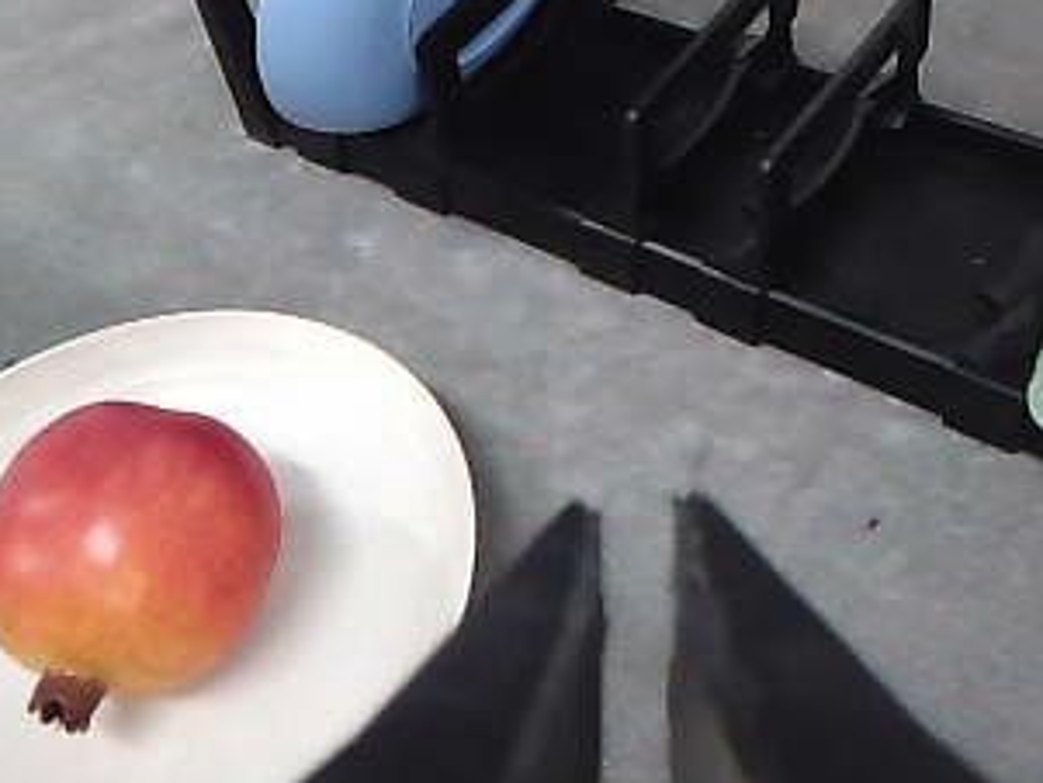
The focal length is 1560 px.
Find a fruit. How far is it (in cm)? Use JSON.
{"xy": [129, 528], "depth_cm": 39.7}
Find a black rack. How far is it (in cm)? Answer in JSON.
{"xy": [892, 237], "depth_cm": 53.0}
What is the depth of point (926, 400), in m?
0.482
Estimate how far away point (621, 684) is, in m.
0.431
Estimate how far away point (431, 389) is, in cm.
51.3
